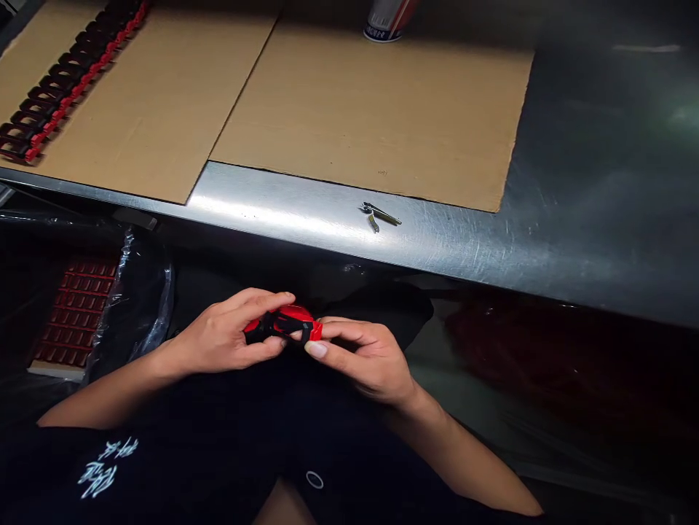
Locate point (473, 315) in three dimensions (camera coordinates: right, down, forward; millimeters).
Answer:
(465, 291, 1239)

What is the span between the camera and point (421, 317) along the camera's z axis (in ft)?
1.919

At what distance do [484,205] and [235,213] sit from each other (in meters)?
0.335

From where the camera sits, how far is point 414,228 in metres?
0.365

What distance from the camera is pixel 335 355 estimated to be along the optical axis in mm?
196

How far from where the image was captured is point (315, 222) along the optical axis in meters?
0.322

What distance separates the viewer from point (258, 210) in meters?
0.298

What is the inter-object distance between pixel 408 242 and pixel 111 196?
0.425 meters

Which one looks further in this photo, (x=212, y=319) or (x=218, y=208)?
(x=218, y=208)

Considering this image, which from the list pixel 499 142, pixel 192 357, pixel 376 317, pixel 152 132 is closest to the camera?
pixel 192 357

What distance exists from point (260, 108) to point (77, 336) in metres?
0.878

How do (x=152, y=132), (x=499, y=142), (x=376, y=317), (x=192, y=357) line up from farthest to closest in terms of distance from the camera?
(x=376, y=317) > (x=499, y=142) > (x=152, y=132) > (x=192, y=357)

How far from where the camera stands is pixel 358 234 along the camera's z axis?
1.109 ft

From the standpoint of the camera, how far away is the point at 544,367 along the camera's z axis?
1.142 meters

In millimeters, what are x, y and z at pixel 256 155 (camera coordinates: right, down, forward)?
(-128, -207, 306)

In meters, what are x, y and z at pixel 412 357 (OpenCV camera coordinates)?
(0.261, 0.583, 1.288)

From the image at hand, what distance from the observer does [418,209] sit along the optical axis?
14.59 inches

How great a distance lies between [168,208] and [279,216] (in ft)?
0.525

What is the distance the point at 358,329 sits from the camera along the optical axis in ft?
0.750

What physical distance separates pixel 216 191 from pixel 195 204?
0.039m

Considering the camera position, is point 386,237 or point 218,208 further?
point 386,237

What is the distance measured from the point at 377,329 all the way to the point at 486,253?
22.8 cm

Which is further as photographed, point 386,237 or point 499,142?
point 499,142
